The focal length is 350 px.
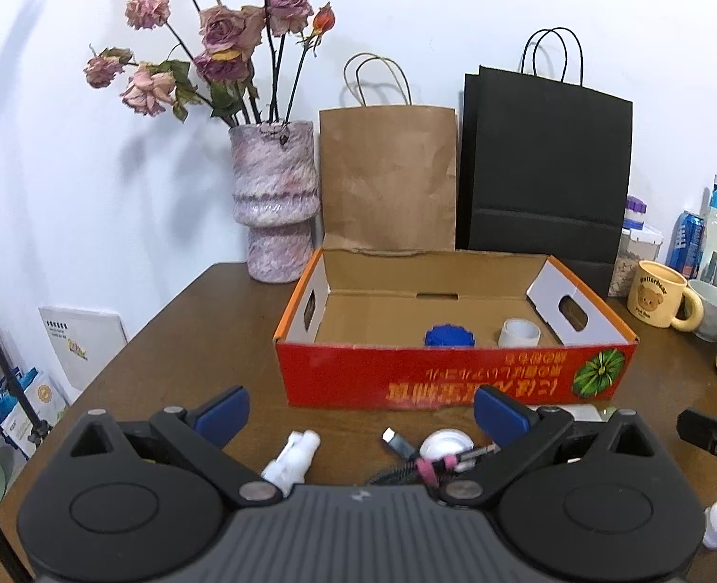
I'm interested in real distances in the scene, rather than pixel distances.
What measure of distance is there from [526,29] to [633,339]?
0.507 meters

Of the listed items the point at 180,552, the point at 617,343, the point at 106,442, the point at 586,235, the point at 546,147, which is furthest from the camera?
the point at 586,235

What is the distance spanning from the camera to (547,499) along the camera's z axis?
0.166ft

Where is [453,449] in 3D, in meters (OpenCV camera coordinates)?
(0.063, 0.105, 0.213)

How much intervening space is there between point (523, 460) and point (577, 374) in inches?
10.19

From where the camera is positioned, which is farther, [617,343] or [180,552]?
[617,343]

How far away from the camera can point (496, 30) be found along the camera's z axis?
42.6 cm

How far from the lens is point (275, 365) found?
0.353 metres

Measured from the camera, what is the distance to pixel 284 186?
0.464m

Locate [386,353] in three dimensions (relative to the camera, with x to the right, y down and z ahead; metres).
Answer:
(0.021, 0.047, 0.263)

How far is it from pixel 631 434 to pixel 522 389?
0.715ft

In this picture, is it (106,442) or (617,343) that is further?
(617,343)

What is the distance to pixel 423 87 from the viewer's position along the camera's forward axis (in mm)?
490

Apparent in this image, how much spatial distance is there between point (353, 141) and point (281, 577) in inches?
20.88

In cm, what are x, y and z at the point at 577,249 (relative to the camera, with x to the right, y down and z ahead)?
(33.0, -6.6, 45.6)

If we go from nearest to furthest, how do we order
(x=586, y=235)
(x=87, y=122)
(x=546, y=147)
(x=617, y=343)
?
(x=617, y=343), (x=546, y=147), (x=586, y=235), (x=87, y=122)

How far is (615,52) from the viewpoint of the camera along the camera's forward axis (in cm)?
39.5

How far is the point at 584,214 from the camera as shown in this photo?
43.4 cm

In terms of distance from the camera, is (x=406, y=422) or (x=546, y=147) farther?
(x=546, y=147)

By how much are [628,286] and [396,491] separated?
61.6cm

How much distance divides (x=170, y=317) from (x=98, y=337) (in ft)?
1.944

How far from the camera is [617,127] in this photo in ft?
1.213

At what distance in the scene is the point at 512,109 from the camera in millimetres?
396
